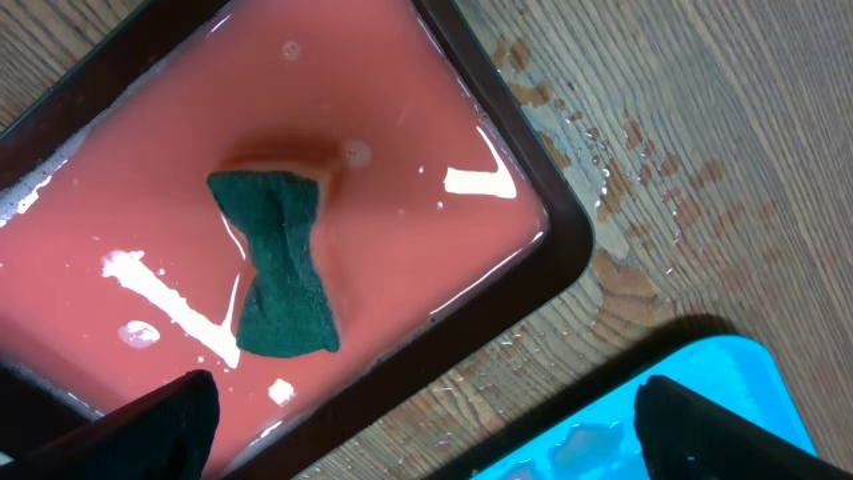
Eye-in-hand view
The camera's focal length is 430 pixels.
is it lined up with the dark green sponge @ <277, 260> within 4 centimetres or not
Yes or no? No.
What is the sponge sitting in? The sponge is sitting in pinkish-red liquid inside a dark tray.
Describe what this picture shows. A dark tray of pinkish-red liquid with a green-topped sponge in it sits on a wet wood-grain surface, with part of a bright blue container nearby and two black gripper fingers at the bottom edge.
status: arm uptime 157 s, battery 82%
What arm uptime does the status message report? 157 s
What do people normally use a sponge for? A sponge is normally used for scrubbing and wiping things clean.
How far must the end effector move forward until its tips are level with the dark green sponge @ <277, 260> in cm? Approximately 9.7 centimetres.
